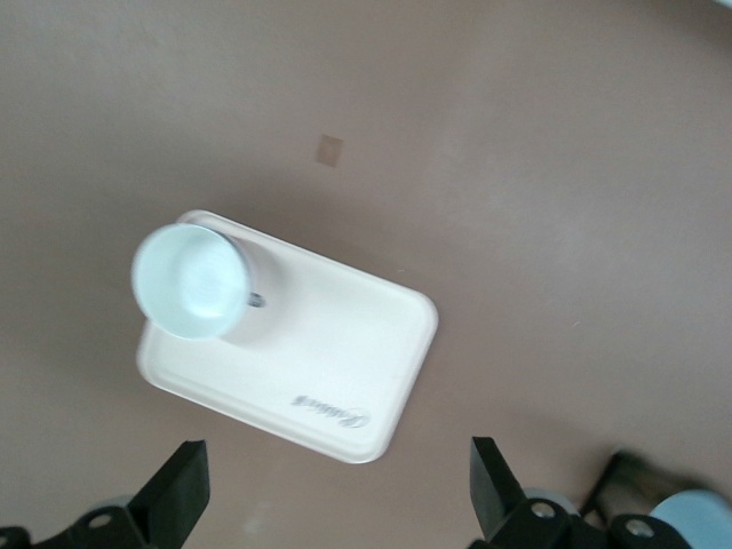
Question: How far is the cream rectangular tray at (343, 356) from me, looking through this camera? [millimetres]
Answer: Approximately 507 millimetres.

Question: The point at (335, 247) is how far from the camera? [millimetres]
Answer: Around 486 millimetres.

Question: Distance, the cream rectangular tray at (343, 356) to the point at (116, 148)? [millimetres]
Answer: About 342 millimetres apart.

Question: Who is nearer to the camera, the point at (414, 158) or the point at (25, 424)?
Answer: It's the point at (414, 158).

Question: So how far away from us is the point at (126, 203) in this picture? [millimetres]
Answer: Around 495 millimetres.

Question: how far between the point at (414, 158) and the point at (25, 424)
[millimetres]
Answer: approx 579 millimetres

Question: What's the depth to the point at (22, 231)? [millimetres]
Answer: Depth: 510 millimetres.

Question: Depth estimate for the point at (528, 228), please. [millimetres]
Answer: 467 millimetres, roughly.

